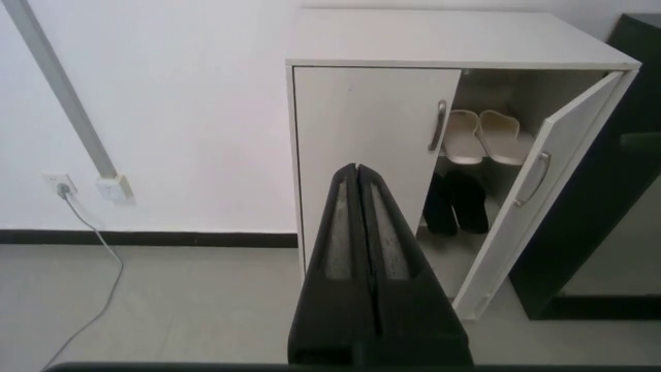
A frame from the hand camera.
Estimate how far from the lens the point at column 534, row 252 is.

That's 109.8 cm.

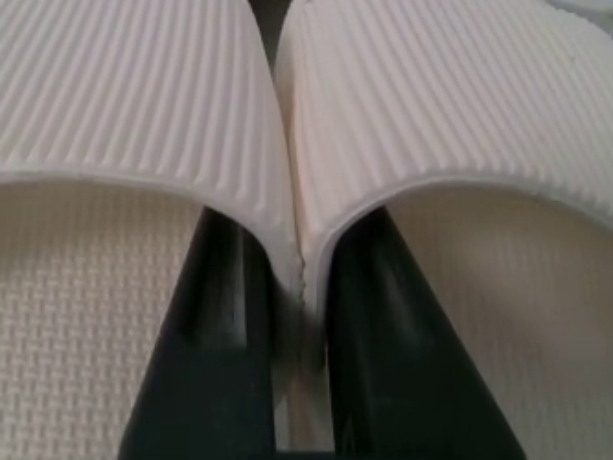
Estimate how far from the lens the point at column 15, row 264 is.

That's 14.7 cm.

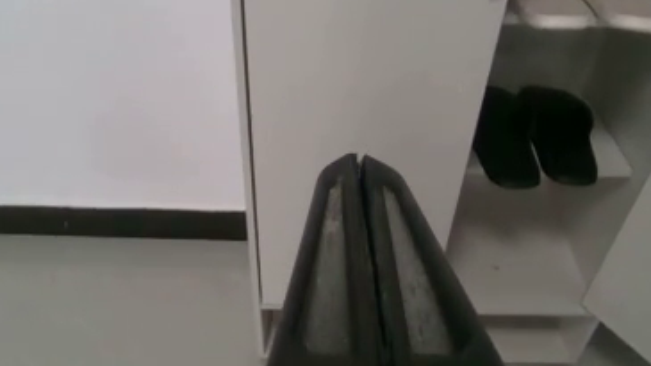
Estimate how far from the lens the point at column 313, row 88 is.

That's 67.8 cm.

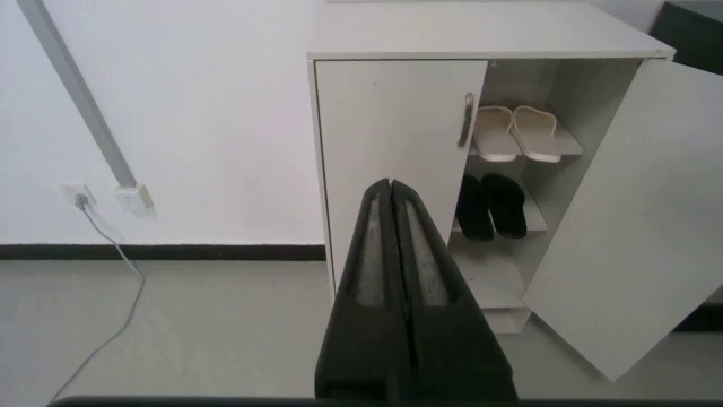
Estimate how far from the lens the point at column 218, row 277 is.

That's 132.1 cm.

